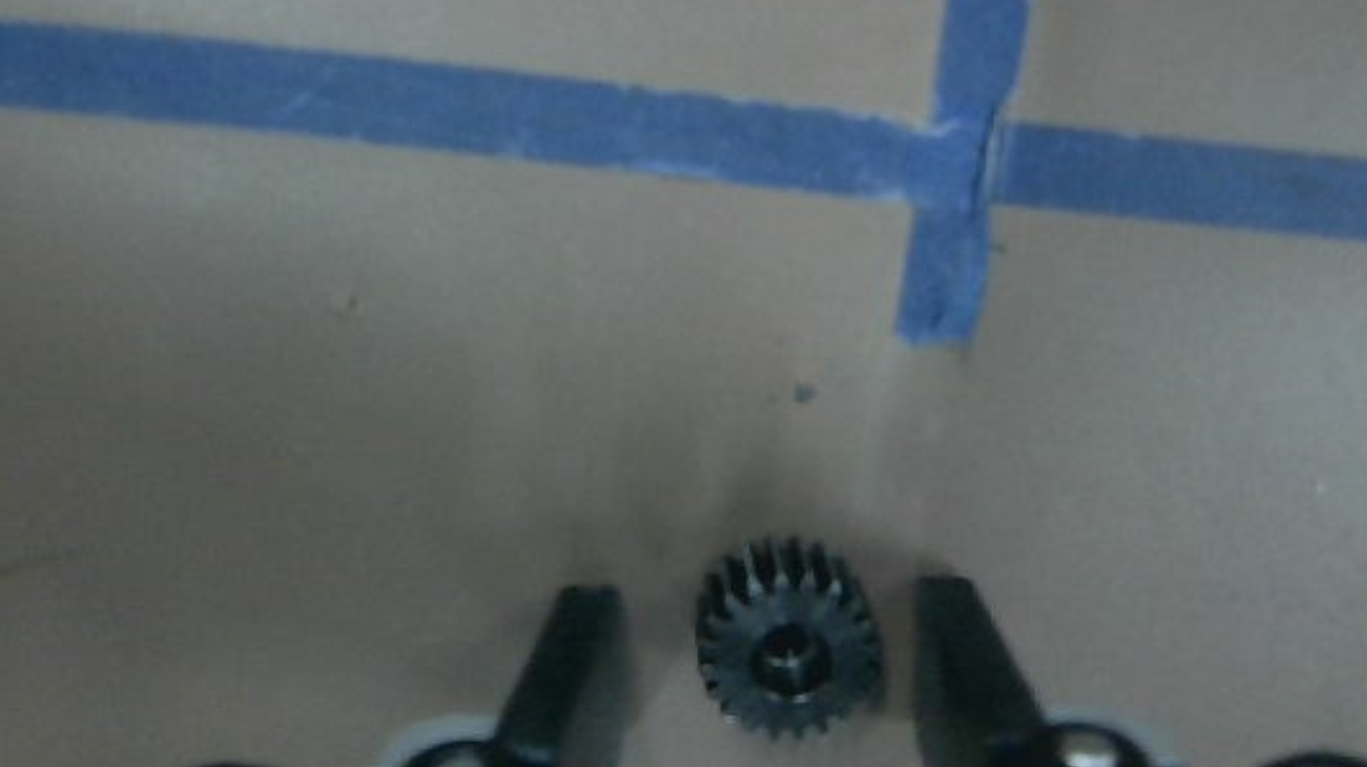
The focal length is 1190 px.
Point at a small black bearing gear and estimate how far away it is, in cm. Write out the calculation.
Location: (789, 637)
Edges: (767, 542), (805, 729)
Span in the image = sqrt((805 - 767)^2 + (729 - 542)^2) = 191 px
Actual span ≈ 2.2 cm
Distance = focal length * actual span / span in the image = 1190 * 2.2 / 191 = 13.7 cm
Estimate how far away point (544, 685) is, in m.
0.124
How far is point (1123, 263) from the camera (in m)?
0.145
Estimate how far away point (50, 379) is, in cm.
14.3
